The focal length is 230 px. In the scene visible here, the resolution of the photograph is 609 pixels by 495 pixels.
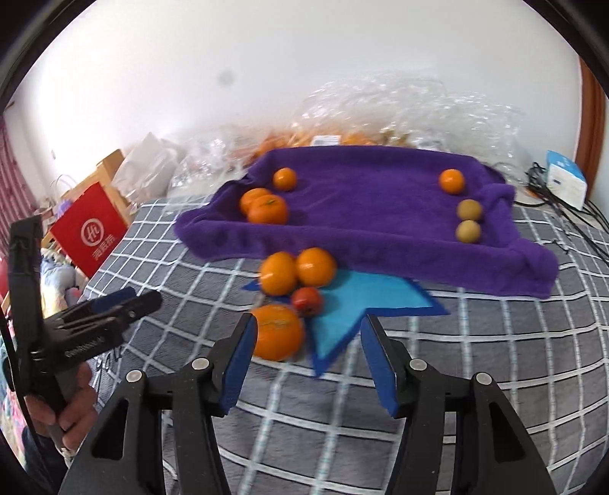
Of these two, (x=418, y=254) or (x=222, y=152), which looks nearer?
(x=418, y=254)

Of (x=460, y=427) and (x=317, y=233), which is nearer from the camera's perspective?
(x=460, y=427)

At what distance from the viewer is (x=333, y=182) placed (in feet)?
1.00

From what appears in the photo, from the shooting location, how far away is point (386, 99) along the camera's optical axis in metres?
0.34

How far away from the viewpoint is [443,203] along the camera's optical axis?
0.24 m

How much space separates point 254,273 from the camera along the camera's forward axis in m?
0.22

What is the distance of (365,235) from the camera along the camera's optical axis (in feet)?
0.58

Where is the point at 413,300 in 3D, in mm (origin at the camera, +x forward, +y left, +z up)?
(168, -82, -32)

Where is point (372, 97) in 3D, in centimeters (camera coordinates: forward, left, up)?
(34.2, -11.7, 29.6)

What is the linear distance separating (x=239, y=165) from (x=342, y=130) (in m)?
0.19

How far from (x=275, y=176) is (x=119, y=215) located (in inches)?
24.74

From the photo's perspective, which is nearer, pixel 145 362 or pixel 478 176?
pixel 145 362

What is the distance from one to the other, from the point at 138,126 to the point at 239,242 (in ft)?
2.48

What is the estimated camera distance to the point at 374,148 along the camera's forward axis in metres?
0.30

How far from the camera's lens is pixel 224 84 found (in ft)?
1.37

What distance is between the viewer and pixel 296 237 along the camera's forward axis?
19.8 cm

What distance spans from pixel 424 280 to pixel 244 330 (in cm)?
14.9

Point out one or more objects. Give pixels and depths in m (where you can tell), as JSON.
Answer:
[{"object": "small red fruit", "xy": [307, 301], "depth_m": 0.168}, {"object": "purple towel", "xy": [365, 206], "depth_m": 0.255}, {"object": "white-blue box", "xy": [565, 183]}, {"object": "small orange", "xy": [452, 181], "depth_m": 0.234}]
